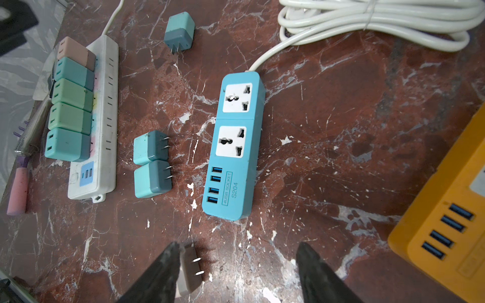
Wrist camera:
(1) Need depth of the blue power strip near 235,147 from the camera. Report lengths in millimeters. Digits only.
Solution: 192
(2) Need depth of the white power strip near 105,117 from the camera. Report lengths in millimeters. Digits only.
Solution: 305
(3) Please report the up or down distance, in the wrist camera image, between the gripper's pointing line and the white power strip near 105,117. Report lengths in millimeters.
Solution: 4 up
